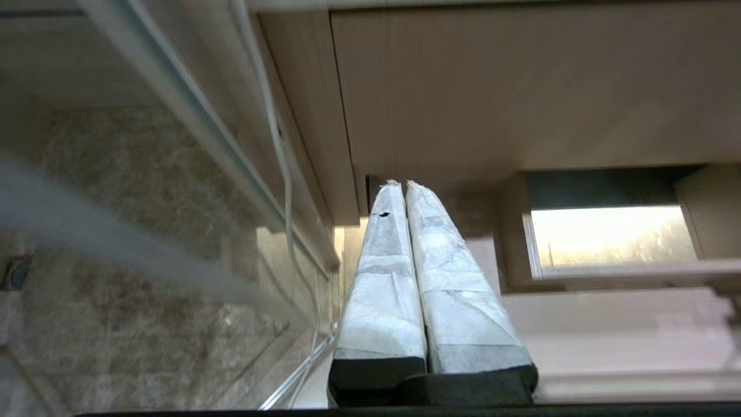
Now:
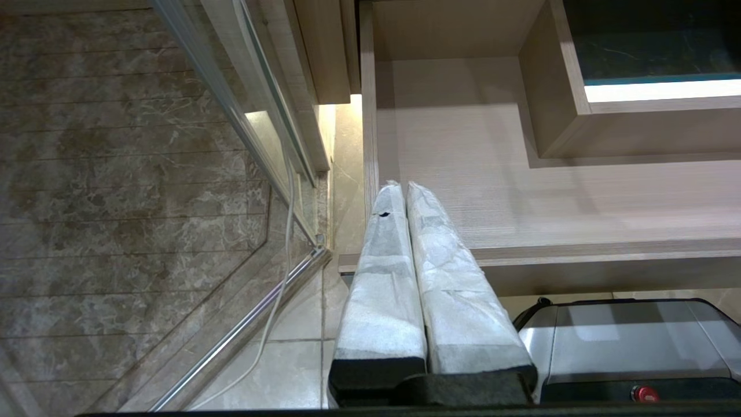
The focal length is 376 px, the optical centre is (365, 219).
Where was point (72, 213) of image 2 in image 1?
[125, 298]
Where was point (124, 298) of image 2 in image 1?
[172, 376]
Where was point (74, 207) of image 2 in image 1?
[126, 293]
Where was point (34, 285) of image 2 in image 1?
[97, 363]
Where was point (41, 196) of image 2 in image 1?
[99, 282]
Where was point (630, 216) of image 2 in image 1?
[577, 340]
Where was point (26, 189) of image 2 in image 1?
[85, 275]
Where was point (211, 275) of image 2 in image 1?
[243, 356]
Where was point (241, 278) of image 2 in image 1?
[268, 359]
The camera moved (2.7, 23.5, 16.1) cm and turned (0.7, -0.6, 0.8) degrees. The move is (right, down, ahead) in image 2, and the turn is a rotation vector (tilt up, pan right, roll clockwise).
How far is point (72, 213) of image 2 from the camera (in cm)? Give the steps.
In image 1: (125, 298)
Lens distortion: small
With the camera's turn undone = (125, 298) rotated by (-0.7, 0.6, -0.8) degrees = (131, 306)
Parallax in y = 306 - 213 = 93 px
Pixels from centre = 306 - 219 = 87 px
Depth = (focal length * move down - pixels from centre * move ahead) / parallax = (376 * 23.5 - 87 * 16.1) / 93 = (8836 - 1400.7) / 93 = 7435.3 / 93 = 79.9 cm
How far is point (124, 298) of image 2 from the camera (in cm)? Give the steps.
In image 1: (172, 376)
Lens distortion: small
With the camera's turn undone = (172, 376) rotated by (-0.7, 0.6, -0.8) degrees = (178, 383)
Parallax in y = 383 - 298 = 85 px
Pixels from centre = 383 - 219 = 164 px
Depth = (focal length * move down - pixels from centre * move ahead) / parallax = (376 * 23.5 - 164 * 16.1) / 85 = (8836 - 2640.4) / 85 = 6195.6 / 85 = 72.9 cm
